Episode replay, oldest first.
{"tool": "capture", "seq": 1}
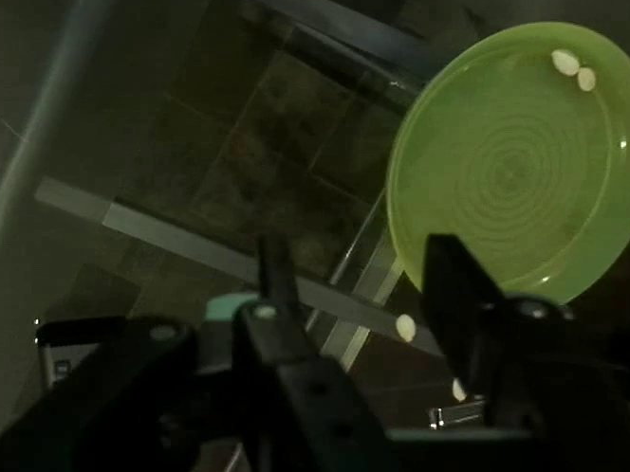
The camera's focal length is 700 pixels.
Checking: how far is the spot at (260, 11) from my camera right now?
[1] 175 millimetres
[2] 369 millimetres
[2] 369 millimetres

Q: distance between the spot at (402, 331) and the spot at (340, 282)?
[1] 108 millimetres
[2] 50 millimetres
[2] 50 millimetres

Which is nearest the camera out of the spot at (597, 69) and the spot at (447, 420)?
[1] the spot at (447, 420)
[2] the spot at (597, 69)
[2] the spot at (597, 69)

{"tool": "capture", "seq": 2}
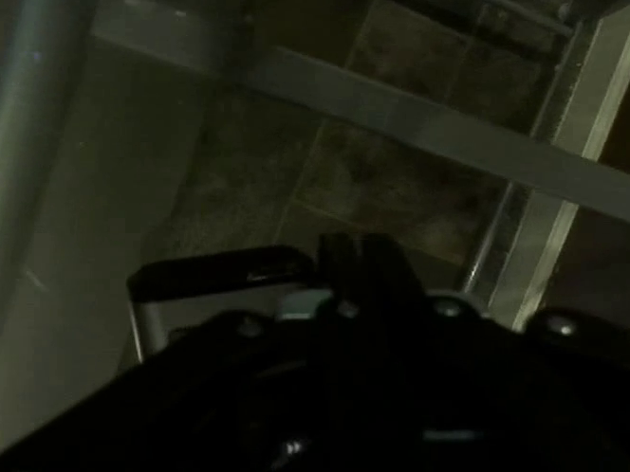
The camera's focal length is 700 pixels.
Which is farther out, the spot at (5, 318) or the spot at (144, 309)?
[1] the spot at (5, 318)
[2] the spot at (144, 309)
[1] the spot at (5, 318)

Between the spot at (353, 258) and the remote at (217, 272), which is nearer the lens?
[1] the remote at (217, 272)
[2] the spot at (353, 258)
[2] the spot at (353, 258)

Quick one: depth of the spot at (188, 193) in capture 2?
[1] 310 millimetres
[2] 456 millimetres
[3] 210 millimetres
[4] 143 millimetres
[3] 210 millimetres

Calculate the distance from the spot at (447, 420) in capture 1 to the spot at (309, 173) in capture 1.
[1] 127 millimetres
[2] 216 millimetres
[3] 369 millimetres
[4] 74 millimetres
[2] 216 millimetres

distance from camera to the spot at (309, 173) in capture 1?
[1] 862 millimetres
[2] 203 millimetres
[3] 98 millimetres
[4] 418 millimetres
[4] 418 millimetres

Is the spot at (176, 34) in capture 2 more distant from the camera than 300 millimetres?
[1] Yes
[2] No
[2] No

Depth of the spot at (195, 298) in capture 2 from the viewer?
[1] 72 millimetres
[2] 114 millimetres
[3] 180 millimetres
[3] 180 millimetres

